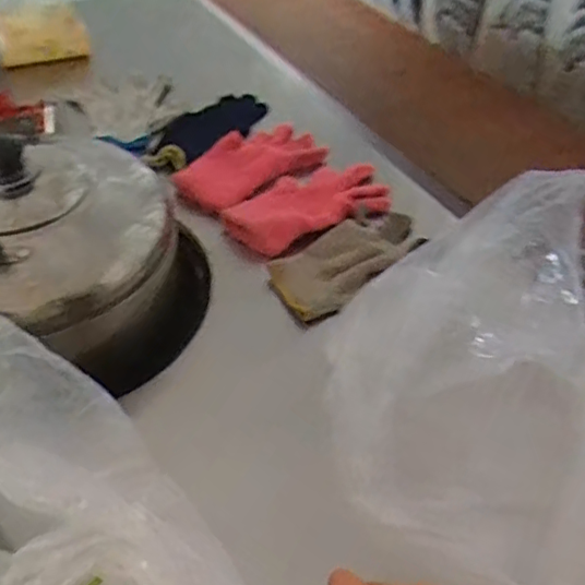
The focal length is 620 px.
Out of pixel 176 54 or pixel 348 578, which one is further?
pixel 176 54

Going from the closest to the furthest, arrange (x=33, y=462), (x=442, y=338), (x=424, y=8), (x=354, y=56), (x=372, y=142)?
(x=33, y=462) → (x=442, y=338) → (x=372, y=142) → (x=424, y=8) → (x=354, y=56)

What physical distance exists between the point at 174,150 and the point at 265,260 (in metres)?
0.184

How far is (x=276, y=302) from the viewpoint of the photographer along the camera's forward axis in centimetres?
59.7

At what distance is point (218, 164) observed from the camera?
0.732 m

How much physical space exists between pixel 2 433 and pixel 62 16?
27.31 inches

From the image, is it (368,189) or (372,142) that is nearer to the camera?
(368,189)

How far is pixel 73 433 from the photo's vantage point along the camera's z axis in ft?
1.171

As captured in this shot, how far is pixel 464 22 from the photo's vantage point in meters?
1.206

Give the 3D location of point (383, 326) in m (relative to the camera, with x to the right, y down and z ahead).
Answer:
(0.063, 0.024, 0.432)

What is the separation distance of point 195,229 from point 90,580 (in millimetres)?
376

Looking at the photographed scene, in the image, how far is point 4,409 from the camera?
344 millimetres

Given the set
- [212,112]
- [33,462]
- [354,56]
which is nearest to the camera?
[33,462]

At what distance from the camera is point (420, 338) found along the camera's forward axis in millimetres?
428

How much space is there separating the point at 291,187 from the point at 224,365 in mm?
227

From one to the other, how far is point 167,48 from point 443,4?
59.7 cm

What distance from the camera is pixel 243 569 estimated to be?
493 millimetres

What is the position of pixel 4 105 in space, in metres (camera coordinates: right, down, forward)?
(-0.367, -0.239, 0.793)

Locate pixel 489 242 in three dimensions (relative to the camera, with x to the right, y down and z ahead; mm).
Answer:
(143, -36, 452)

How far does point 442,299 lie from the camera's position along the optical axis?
43.3cm

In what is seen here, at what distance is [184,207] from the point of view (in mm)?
672

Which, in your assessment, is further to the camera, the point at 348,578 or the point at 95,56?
the point at 95,56

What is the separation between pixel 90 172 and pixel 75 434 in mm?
253
